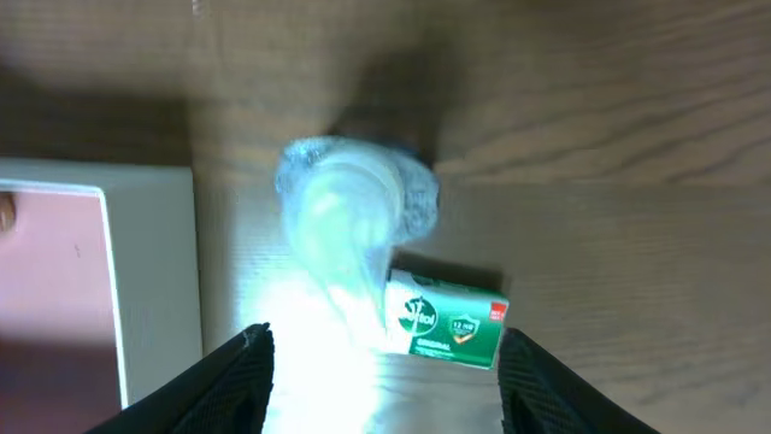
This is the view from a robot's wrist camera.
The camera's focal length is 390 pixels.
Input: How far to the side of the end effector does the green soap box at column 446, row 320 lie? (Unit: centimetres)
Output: Right 4.4 cm.
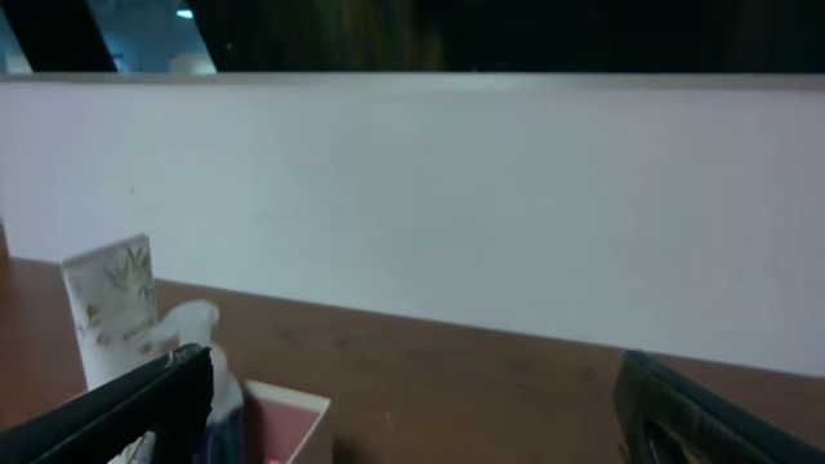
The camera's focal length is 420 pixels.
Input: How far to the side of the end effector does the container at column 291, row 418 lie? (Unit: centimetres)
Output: Left 9.5 cm.
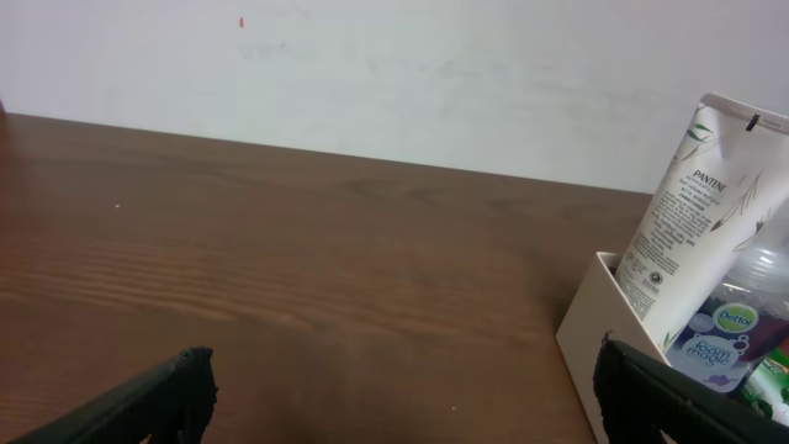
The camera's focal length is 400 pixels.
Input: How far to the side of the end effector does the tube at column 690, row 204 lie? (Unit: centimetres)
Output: Right 17.2 cm.
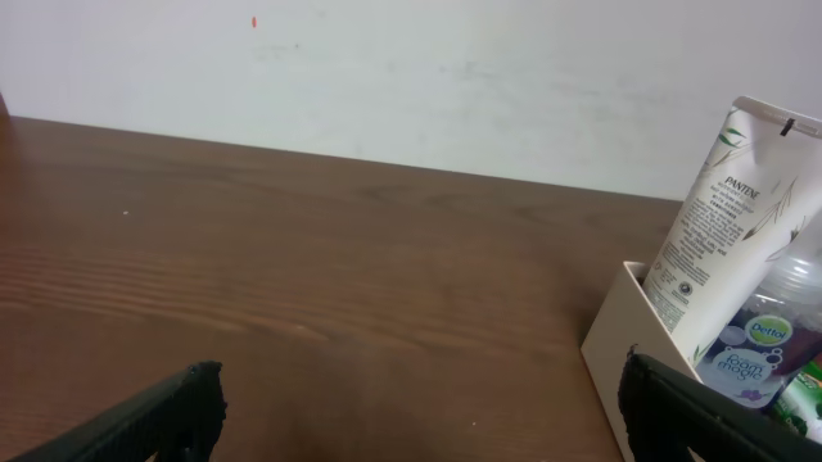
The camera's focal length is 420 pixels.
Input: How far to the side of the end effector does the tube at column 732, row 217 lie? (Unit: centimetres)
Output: Right 17.4 cm.
